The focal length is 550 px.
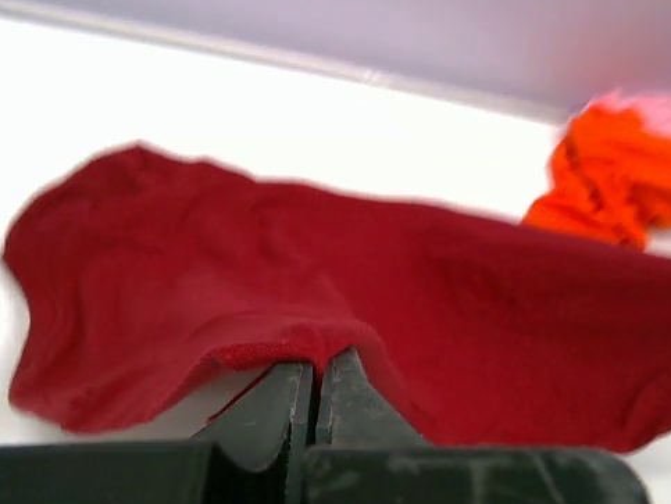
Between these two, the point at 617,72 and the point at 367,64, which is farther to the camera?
the point at 617,72

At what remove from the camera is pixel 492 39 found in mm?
730

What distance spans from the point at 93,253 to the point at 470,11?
20.97 inches

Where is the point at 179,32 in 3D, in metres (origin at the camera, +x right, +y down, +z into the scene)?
(-0.185, -0.261, 0.667)

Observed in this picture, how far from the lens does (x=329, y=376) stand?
0.354 ft

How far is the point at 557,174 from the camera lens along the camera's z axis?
752 millimetres

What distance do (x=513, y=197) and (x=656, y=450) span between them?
1.121 feet

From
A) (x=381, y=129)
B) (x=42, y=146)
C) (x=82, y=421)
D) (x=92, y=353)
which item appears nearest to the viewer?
(x=82, y=421)

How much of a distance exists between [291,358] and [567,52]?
783 millimetres

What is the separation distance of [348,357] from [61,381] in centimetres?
34.2

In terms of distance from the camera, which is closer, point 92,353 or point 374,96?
point 92,353

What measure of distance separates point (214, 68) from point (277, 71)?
78 millimetres

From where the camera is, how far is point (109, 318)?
422 millimetres

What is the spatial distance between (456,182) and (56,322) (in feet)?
1.568

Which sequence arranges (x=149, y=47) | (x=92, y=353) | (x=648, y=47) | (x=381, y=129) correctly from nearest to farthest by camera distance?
1. (x=92, y=353)
2. (x=149, y=47)
3. (x=381, y=129)
4. (x=648, y=47)

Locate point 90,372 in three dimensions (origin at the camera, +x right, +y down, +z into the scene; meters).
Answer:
(-0.178, 0.088, 0.394)

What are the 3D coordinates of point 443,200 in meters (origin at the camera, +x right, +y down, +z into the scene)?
(0.132, -0.062, 0.663)

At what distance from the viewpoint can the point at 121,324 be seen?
42.0 cm

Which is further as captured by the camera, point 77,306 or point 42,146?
point 42,146

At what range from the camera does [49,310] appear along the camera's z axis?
41.9 cm

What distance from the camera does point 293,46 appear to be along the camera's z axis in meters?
0.709

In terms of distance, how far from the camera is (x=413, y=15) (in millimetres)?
689

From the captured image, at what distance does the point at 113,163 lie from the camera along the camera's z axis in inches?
20.26
